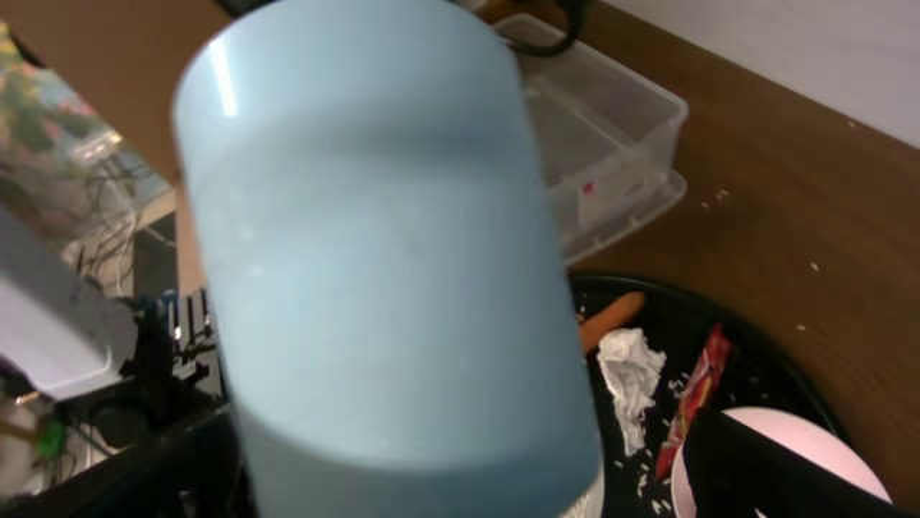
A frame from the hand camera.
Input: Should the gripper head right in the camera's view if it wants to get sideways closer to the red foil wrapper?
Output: Yes.
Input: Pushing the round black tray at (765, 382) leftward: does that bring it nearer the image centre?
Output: Yes.
